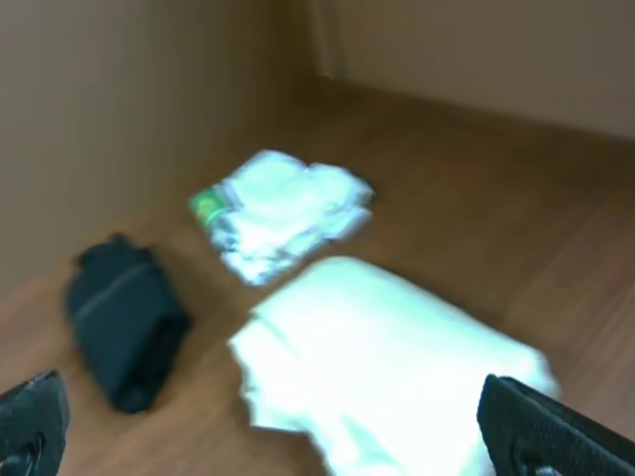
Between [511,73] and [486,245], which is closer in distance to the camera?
[486,245]

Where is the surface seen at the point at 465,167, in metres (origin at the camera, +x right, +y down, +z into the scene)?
(0.166, -0.080, 0.500)

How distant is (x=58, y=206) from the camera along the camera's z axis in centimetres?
56.4

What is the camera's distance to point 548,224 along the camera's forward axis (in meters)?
0.41

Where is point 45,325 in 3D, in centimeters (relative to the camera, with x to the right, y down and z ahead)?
(-33.3, 10.8, 49.8)

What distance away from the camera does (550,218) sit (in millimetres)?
415

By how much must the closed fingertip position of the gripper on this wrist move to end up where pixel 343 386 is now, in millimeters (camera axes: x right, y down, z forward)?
(24, 63, 188)

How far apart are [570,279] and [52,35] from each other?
0.60 meters

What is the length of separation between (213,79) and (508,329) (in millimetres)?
525

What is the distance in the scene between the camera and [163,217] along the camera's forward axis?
59.2 cm

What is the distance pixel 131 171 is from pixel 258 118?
0.23 m

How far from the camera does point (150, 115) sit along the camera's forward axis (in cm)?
59.7

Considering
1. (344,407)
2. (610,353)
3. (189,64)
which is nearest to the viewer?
(344,407)

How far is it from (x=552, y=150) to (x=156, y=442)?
49.0 cm

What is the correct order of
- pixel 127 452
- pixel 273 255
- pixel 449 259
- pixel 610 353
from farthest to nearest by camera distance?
pixel 273 255, pixel 449 259, pixel 127 452, pixel 610 353

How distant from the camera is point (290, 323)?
1.071 ft

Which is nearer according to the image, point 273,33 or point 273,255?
point 273,255

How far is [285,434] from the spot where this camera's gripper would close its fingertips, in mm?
265

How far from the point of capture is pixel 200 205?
53.4 cm

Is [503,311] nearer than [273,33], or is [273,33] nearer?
[503,311]

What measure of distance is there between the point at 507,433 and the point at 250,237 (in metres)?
0.40

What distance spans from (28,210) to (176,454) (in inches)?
15.65

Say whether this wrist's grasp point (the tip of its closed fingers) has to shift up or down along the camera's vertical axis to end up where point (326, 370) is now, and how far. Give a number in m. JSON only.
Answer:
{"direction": "down", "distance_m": 0.056}

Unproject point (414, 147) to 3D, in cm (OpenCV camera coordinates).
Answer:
(12.2, -11.5, 55.3)

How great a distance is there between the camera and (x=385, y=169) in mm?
535

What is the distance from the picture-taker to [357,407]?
27.2 cm

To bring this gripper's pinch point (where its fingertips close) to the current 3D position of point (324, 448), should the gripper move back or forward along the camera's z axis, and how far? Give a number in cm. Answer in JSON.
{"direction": "forward", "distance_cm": 18.4}
